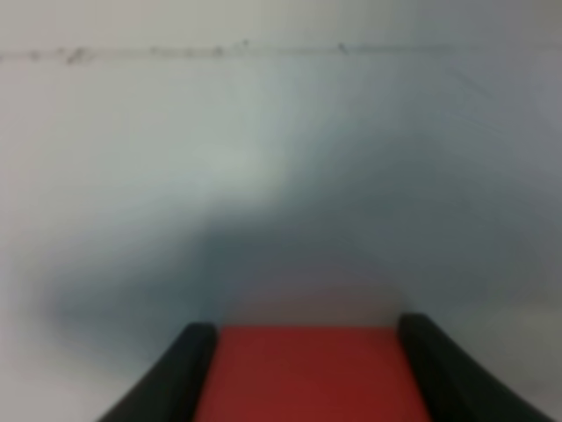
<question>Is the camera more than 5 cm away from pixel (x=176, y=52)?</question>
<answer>yes</answer>
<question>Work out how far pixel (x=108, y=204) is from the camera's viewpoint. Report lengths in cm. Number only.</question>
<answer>11.6</answer>
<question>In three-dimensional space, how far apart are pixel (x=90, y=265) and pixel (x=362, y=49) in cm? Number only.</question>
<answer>7.4</answer>
